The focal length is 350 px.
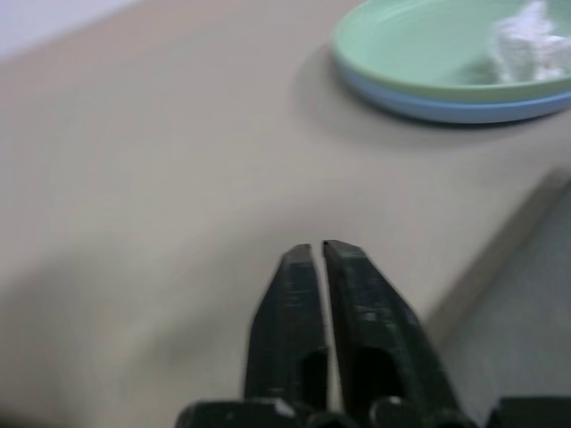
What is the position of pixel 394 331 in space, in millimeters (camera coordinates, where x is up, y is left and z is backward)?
(-21, -20, -65)

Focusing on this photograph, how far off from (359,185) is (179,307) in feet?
0.385

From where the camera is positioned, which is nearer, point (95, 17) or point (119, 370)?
point (119, 370)

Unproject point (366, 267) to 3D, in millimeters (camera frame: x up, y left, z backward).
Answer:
(-12, -19, -81)

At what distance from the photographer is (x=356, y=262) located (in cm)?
8.3

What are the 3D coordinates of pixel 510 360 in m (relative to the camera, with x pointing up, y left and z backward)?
(-0.047, -0.073, -0.112)

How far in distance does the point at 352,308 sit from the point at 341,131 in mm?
180

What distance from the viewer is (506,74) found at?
0.211 metres

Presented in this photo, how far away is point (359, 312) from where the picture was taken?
6.8cm

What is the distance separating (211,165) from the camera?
240 millimetres

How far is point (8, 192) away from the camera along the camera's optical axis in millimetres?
272

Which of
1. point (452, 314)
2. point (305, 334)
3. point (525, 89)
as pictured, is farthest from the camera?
point (525, 89)

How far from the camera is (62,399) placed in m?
0.158

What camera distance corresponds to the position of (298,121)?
0.816 feet

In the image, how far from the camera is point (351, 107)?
24.6 centimetres

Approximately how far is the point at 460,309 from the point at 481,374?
0.043 metres

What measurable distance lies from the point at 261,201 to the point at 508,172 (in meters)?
0.136

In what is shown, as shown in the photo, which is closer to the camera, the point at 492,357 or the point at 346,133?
the point at 492,357

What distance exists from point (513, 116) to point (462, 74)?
5.8 cm

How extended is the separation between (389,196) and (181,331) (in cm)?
12.7

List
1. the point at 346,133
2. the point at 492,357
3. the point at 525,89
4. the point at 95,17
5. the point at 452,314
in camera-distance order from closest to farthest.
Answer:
the point at 492,357 < the point at 452,314 < the point at 525,89 < the point at 346,133 < the point at 95,17

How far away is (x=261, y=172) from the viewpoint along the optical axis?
0.225 meters

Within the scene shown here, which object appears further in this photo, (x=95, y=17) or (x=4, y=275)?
(x=95, y=17)
